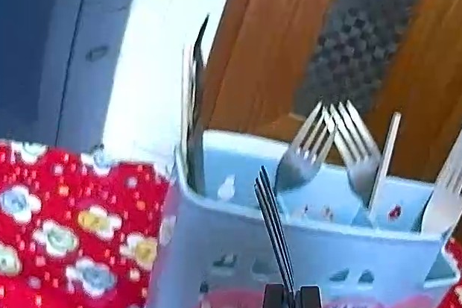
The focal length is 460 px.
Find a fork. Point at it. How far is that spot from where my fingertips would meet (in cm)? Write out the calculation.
Where the fingertips would meet: at (295, 298), depth: about 13.1 cm
Fork: at (357, 147), depth: about 29.1 cm
Ahead = object depth - fingertip depth = 29.1 - 13.1 = 16.0 cm
Right of the fingertips: about 3.9 cm
Down from the fingertips: about -5.5 cm
Straight-line distance = sqrt(ahead^2 + right^2 + down^2) = sqrt(16.0^2 + 3.9^2 + (-5.5)^2) = 17.4 cm
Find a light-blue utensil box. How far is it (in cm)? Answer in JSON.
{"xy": [381, 278], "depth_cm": 25.2}
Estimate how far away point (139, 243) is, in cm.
36.8
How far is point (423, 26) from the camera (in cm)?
136.5
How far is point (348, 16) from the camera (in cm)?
136.1
